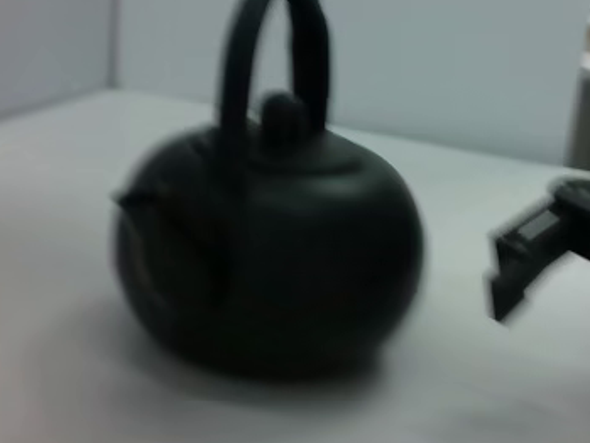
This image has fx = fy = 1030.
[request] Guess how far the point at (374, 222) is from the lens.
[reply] 15.9 inches from the camera.
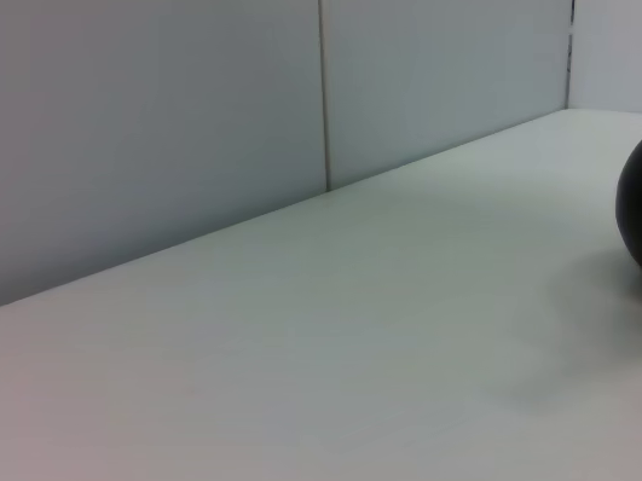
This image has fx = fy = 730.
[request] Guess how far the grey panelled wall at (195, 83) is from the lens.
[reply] 19.3 inches from the camera.
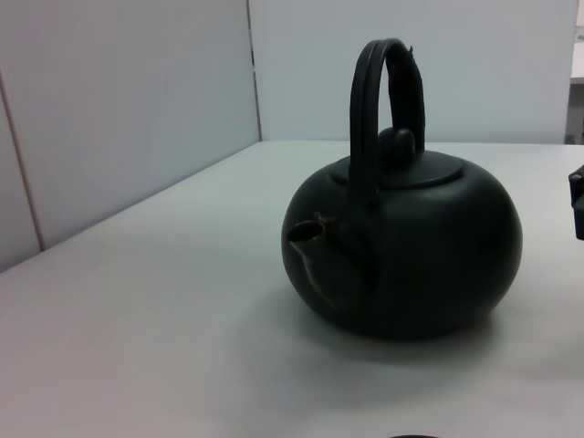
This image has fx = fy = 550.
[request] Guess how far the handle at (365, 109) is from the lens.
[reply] 10.3 inches from the camera.
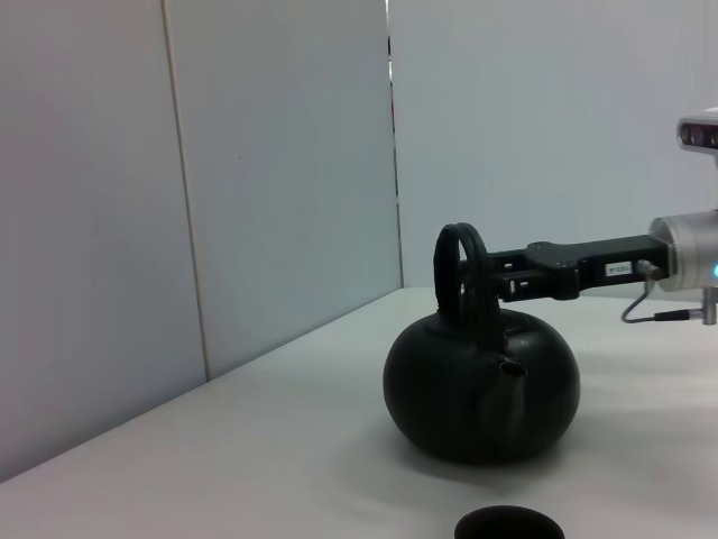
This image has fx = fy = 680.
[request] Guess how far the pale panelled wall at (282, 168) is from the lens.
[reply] 29.7 inches from the camera.
